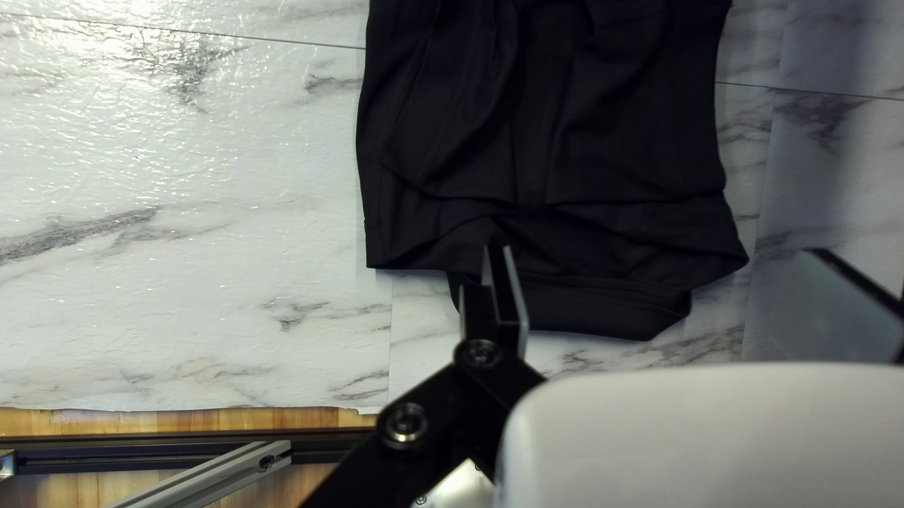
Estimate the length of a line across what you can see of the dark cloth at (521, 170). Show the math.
Actual size ≈ 27.7 cm
Edge pixels: (359, 170), (723, 170)
Size in the image = 723 − 359 = 364 px
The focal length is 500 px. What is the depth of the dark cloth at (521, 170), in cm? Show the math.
Distance from the camera = focal length × actual size / size in the image = 500 × 27.7 / 364 = 38.0 cm
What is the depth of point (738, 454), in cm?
6.6
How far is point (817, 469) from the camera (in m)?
0.064
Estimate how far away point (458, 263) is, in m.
0.350
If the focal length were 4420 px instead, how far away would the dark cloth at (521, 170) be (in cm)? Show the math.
Distance from the camera = focal length × actual size / size in the image = 4420 × 27.7 / 364 = 336.4 cm
